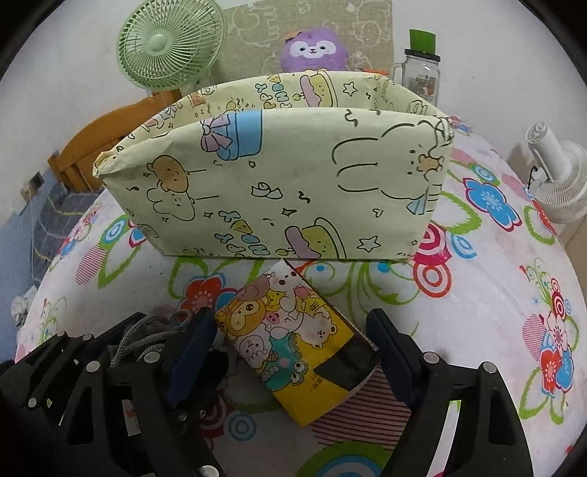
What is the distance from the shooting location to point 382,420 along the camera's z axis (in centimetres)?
8.4

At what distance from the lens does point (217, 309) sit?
0.449ft

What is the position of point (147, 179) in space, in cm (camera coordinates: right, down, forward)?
(-7.8, -3.9, 10.0)

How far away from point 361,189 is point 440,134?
0.147 ft

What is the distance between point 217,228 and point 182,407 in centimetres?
9.8

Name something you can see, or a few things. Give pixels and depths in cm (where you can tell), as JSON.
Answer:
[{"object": "flowered tablecloth", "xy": [495, 293]}, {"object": "yellow cartoon tissue pack", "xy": [293, 341], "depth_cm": 9.3}]

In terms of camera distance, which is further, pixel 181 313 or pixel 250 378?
pixel 181 313

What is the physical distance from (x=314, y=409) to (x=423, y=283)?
0.103m

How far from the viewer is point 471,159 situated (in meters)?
0.226

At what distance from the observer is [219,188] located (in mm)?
105

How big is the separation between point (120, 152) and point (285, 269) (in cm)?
11.3

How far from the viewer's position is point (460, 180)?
0.640 feet

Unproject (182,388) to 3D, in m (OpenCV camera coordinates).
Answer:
(-0.041, 0.051, 0.066)

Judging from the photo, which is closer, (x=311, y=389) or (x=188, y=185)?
(x=311, y=389)

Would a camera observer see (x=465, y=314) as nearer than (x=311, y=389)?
No

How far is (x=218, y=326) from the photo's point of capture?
10.7cm

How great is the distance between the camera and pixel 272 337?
0.312 feet

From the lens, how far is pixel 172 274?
6.29 inches
